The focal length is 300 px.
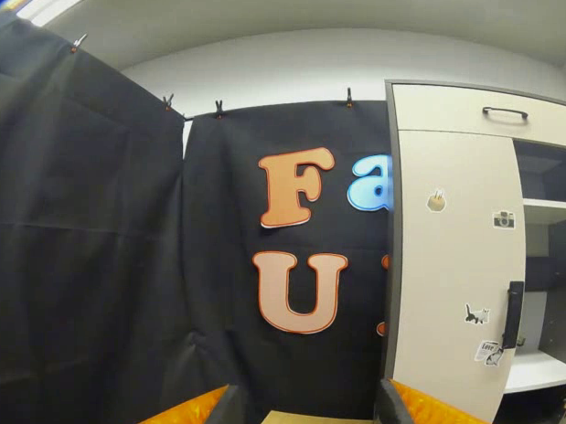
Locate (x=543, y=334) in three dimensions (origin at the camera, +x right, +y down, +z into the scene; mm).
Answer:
(798, 390, 549)

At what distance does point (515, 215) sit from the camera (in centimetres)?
44.7

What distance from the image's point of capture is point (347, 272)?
98.0cm

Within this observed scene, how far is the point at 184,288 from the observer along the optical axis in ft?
3.35

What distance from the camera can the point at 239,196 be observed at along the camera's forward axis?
3.794 ft

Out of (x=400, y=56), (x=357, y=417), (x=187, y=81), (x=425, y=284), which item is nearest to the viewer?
(x=425, y=284)

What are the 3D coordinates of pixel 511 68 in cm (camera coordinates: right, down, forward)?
(166.1, -136.4, 146.7)

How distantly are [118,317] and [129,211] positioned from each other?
363 millimetres

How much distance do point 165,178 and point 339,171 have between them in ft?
2.13

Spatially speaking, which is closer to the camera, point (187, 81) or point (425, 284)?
point (425, 284)

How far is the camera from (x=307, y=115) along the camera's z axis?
117.1 centimetres

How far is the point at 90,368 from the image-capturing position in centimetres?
53.7

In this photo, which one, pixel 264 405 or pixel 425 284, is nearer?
pixel 425 284

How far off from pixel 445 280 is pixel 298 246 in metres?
0.63

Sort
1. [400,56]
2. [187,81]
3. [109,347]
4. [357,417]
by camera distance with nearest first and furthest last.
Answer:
1. [109,347]
2. [357,417]
3. [400,56]
4. [187,81]

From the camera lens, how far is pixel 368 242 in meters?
0.98

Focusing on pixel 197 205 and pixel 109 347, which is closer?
pixel 109 347

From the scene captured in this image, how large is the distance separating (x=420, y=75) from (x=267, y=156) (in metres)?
1.41

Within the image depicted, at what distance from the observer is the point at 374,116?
1090 mm

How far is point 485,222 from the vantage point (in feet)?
1.53

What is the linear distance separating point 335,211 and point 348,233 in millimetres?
103

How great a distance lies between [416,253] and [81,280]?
788mm

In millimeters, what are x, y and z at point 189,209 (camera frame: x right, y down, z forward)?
(-368, -18, 1116)
